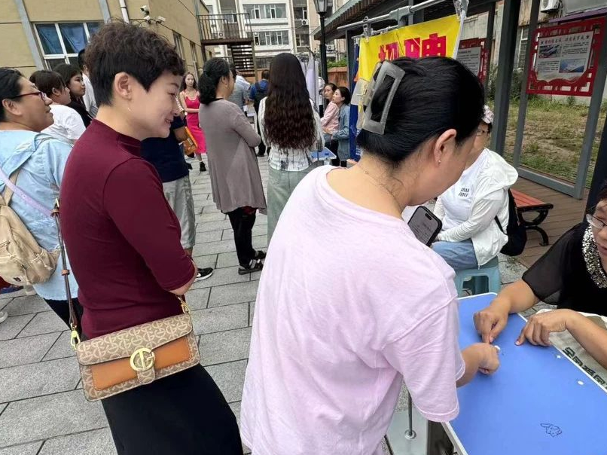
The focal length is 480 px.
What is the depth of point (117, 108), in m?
0.960
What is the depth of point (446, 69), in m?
0.730
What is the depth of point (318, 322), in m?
0.719
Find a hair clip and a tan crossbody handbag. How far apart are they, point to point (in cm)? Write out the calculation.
Hair clip: pixel (374, 88), depth ≈ 76.6 cm
Tan crossbody handbag: pixel (129, 346), depth ≈ 98.9 cm
Difference across the image ≈ 68.3 cm
Depth difference = 98.9 - 76.6 = 22.3 cm
Straight-line distance = √(difference across the image² + depth difference²) = √(68.3² + 22.3²) = 71.8 cm
